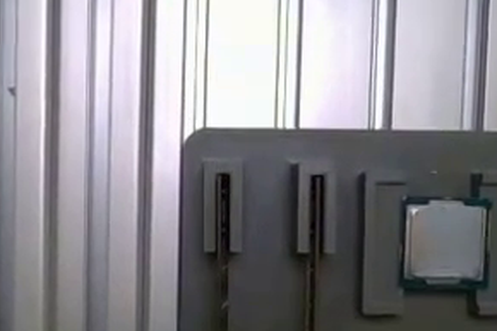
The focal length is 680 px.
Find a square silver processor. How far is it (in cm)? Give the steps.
Position in the image: (444, 228)
Edges: (443, 283), (446, 199)
Size in the image = sqrt((446 - 443)^2 + (283 - 199)^2) = 84 px
Physical size: about 3.3 cm
Distance from the camera = focal length * physical size / size in the image = 680 * 3.3 / 84 = 26.7 cm
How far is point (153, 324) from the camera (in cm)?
28.7
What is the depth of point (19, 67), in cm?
28.0
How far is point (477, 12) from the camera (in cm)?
28.2
